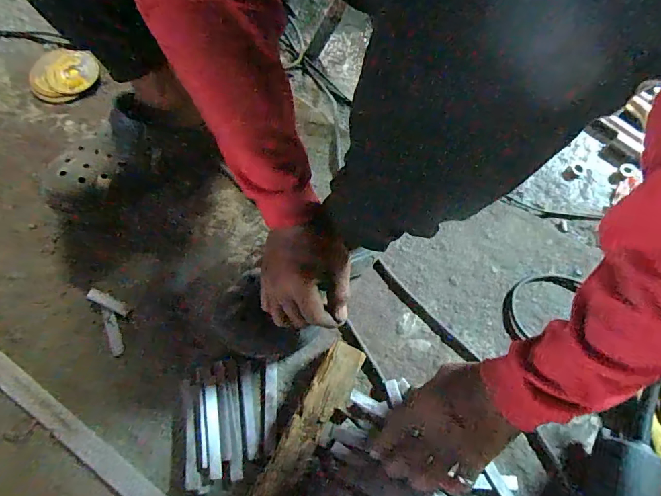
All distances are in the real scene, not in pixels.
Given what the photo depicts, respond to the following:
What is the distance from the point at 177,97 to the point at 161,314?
0.836 feet

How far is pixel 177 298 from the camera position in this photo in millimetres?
485

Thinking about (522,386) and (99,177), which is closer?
(522,386)

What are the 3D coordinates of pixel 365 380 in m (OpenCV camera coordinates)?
(0.040, 0.152, 0.470)

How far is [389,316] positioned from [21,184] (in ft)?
1.585

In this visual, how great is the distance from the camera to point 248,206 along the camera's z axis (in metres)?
0.540

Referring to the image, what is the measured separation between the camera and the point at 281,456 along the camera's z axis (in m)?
0.403

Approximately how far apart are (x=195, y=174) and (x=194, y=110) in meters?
0.077

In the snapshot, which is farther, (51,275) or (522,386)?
(51,275)

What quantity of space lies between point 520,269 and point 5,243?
25.28 inches

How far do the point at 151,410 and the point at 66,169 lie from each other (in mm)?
287

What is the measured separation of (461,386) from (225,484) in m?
0.256

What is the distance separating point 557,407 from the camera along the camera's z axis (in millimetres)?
339

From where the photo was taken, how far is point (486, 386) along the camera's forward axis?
374mm

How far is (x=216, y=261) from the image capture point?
50.3 centimetres

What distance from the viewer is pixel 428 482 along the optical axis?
39.1 cm

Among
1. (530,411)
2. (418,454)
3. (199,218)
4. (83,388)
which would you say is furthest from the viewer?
(199,218)

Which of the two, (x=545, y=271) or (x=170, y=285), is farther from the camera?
(x=545, y=271)

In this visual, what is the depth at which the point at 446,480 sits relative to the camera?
388 millimetres

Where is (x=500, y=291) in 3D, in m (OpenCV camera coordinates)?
(0.214, 0.055, 0.521)

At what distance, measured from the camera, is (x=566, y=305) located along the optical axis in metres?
0.523

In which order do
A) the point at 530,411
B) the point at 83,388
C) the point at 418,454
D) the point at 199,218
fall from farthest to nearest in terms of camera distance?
the point at 199,218 > the point at 83,388 > the point at 418,454 > the point at 530,411

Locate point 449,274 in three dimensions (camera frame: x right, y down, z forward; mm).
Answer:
(151, 34, 527)
